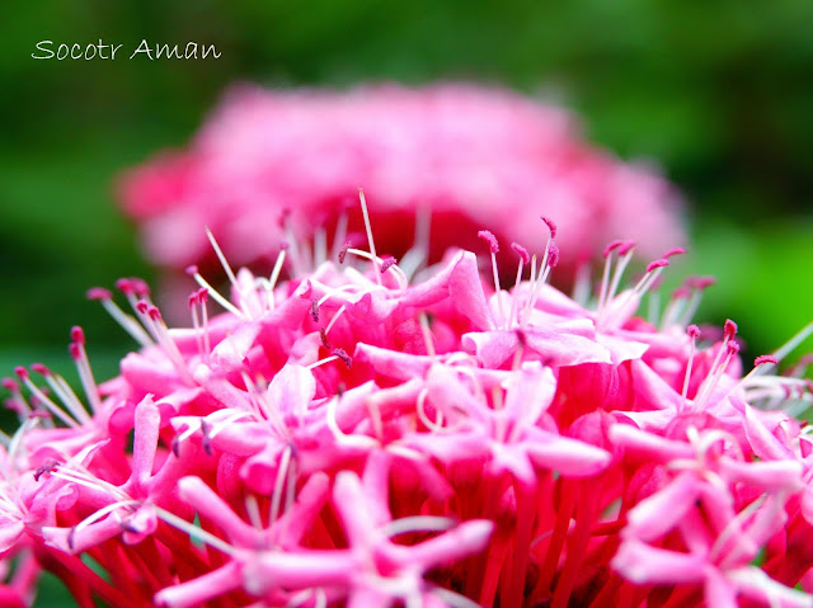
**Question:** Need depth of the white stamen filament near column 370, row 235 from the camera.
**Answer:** 21.0 cm

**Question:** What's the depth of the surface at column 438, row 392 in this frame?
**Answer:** 17.8 cm

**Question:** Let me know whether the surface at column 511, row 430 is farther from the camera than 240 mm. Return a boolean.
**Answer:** false

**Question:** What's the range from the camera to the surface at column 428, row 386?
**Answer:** 17.9 cm

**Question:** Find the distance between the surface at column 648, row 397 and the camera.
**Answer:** 19.4 cm

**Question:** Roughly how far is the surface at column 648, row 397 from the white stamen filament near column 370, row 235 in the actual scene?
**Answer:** 4.4 cm

